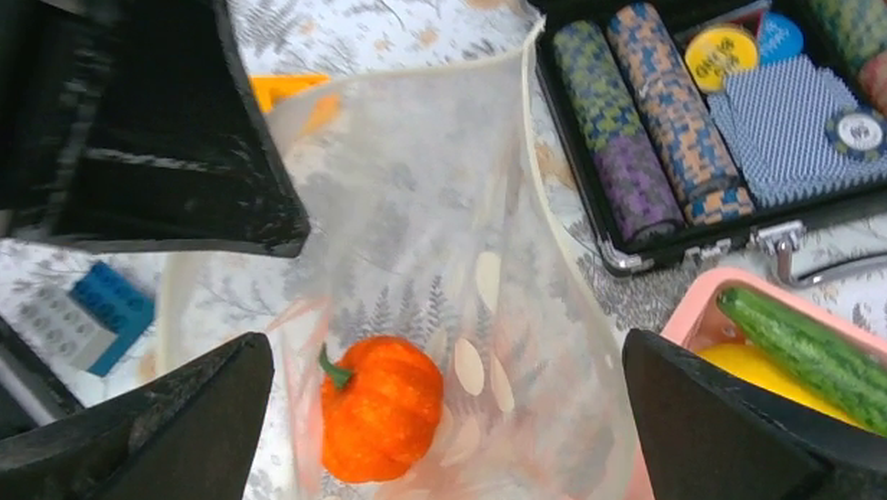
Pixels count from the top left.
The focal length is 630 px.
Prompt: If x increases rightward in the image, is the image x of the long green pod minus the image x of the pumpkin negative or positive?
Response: positive

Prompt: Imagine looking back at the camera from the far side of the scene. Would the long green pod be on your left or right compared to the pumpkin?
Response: left

